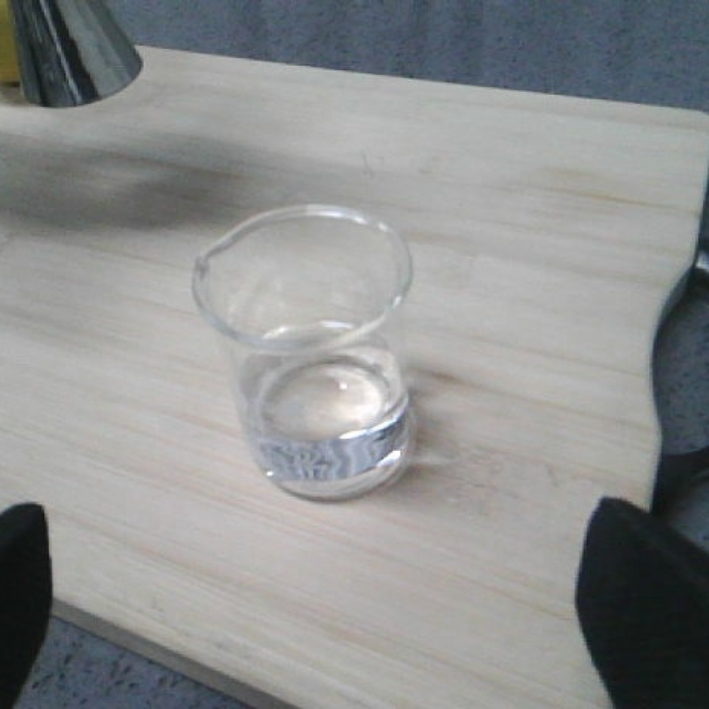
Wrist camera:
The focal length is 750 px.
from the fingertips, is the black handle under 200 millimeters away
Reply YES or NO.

YES

